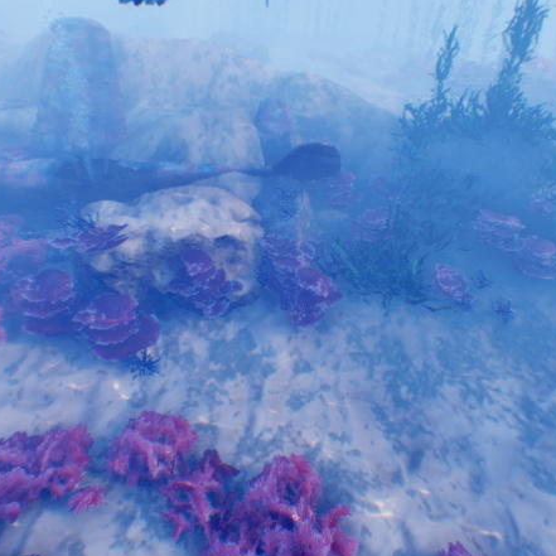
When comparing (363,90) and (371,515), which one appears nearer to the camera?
(371,515)

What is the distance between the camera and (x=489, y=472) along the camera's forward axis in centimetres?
711

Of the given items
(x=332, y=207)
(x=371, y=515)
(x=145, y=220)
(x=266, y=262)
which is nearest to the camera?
(x=371, y=515)

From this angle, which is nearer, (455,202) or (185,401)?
(185,401)

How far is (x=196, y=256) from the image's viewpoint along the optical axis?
30.3 feet

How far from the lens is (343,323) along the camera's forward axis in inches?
385

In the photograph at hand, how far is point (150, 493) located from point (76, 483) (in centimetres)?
116

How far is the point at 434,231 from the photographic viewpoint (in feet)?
37.0

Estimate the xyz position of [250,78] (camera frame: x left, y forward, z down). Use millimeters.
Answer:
(1033, 15038, -7740)

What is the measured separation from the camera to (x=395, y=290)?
10.2 metres

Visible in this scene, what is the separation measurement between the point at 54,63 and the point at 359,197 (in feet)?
35.5

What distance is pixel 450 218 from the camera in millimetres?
10532

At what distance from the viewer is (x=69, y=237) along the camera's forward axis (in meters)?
9.15

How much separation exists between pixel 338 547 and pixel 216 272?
18.4 ft

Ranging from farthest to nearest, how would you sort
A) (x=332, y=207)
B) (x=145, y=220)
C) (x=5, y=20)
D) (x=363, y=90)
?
(x=5, y=20)
(x=363, y=90)
(x=332, y=207)
(x=145, y=220)

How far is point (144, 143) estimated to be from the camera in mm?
12072

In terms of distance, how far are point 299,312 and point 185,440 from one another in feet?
11.9

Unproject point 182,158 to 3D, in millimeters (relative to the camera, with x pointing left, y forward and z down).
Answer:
(2632, 11243, -3393)

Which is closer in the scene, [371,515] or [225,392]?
[371,515]

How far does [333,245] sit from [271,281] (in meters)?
2.16

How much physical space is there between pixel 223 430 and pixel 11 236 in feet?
25.8

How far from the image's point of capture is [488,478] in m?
7.03

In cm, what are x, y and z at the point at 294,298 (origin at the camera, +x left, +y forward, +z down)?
(-44, 979, 44)
